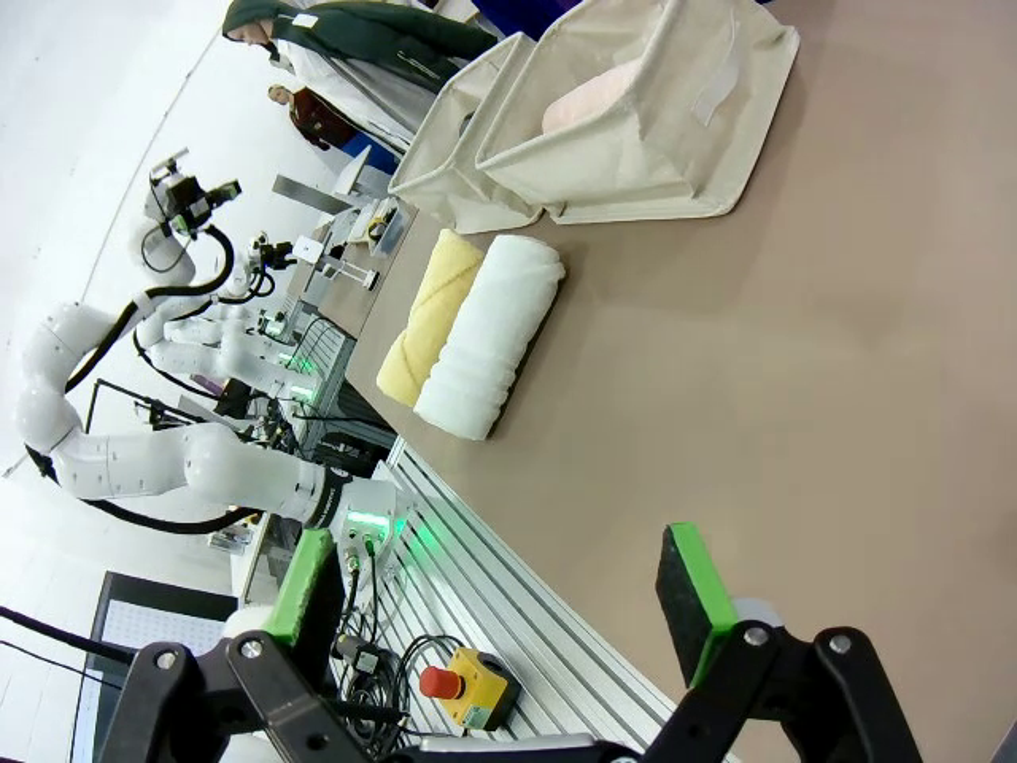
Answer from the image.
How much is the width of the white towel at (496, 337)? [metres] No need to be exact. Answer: 0.08 m
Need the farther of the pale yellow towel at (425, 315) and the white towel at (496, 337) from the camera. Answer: The pale yellow towel
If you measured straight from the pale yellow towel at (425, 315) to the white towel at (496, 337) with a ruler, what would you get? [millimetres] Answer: 183 mm
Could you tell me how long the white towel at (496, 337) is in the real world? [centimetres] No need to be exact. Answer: 21 cm
